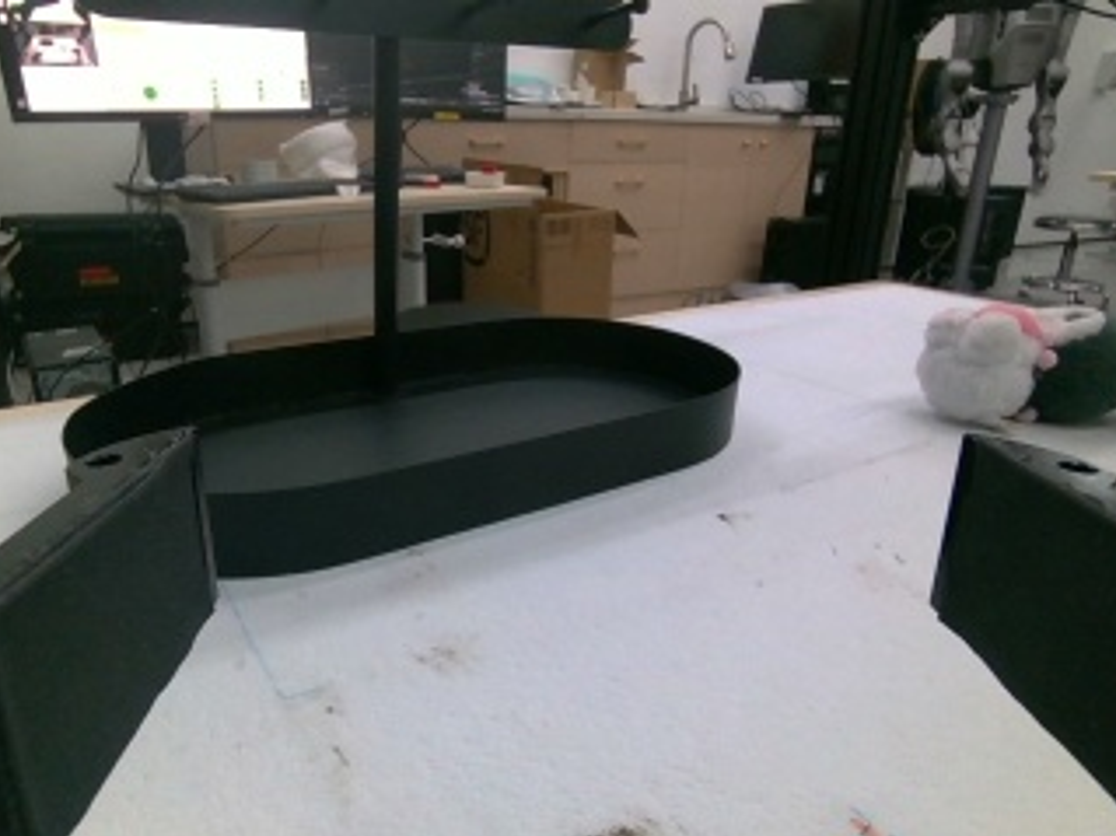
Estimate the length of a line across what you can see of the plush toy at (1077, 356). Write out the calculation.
Actual size ≈ 5.5 cm
Edges: (1076, 422), (1078, 310)
Apparent size = √((1078 − 1076)² + (422 − 310)²) = 112 px
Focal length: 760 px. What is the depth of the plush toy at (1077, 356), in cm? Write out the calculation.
Depth = focal length × actual size ÷ apparent size = 760 × 5.5 ÷ 112 = 37.3 cm
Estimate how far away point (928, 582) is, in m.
0.238
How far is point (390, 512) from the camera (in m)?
0.246
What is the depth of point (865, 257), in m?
2.407
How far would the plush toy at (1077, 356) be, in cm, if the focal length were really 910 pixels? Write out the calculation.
Depth = focal length × actual size ÷ apparent size = 910 × 5.5 ÷ 112 = 44.7 cm
